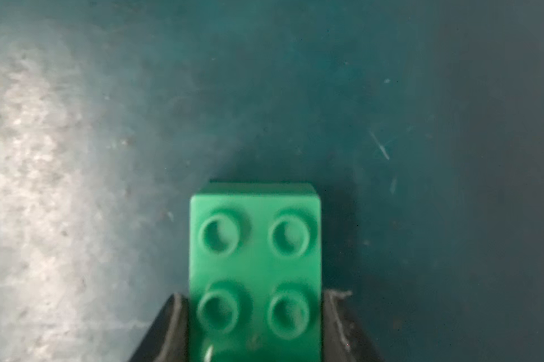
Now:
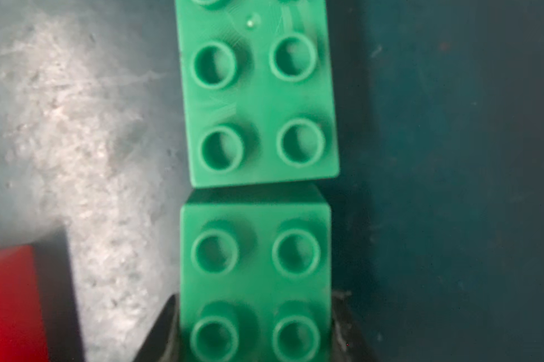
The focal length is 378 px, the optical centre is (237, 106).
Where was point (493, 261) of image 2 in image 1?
out of view
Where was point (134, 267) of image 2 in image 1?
out of view
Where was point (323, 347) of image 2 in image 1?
on the gripper
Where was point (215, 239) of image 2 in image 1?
moved
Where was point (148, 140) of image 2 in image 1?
out of view
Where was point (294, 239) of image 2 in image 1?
moved
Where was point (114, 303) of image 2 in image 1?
out of view
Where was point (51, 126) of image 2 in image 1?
out of view
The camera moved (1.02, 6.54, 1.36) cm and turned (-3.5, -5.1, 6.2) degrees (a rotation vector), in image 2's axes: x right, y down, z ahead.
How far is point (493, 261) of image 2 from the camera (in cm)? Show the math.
In image 1: out of view, so can't triangulate
Estimated depth ≈ 10.1 cm
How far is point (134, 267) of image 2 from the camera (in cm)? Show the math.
In image 1: out of view, so can't triangulate
Estimated depth ≈ 10.7 cm
